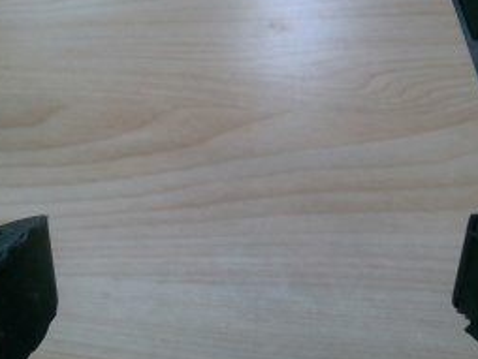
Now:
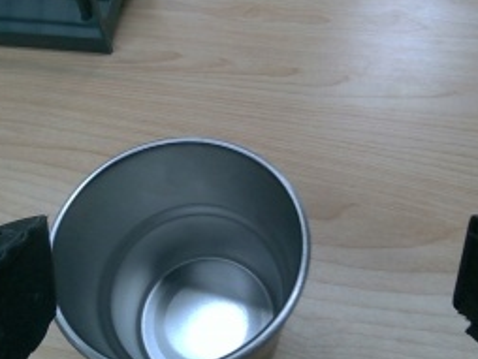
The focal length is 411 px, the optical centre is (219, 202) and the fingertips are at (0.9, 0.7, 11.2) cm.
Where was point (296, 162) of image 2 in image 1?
[11, 77]
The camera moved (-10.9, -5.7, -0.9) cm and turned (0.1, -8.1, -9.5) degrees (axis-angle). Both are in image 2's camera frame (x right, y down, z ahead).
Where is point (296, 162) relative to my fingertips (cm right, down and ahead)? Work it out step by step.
Match in image 1: (11, 77)
Lens distortion: small
Corrected for the turn = (11, 77) rotated by (-0.1, 8.1, 9.5) degrees = (101, 58)
Disparity in x = 101 - 296 = -195 px
Pixels from centre = 101 - 219 = -118 px
Depth = (focal length · move right - pixels from centre · move ahead) / disparity = (411 · (-10.9) - (-118) · (-0.9)) / (-195) = (-4479.9 - 106.2) / (-195) = -4586.1 / (-195) = 23.5 cm
Right of the camera = (x - centre x) · depth / focal length = (296 - 219) · 23.5 / 411 = 4.4 cm
Down from the camera = (y - centre y) · depth / focal length = (162 - 202) · 23.5 / 411 = -2.3 cm
Offset = (right, down, depth) - fingertips = (4.4, -2.3, 23.5) - (0.9, 0.7, 11.2) = (3.5, -3.0, 12.3) cm
Would closing now pinch that exact spot? no
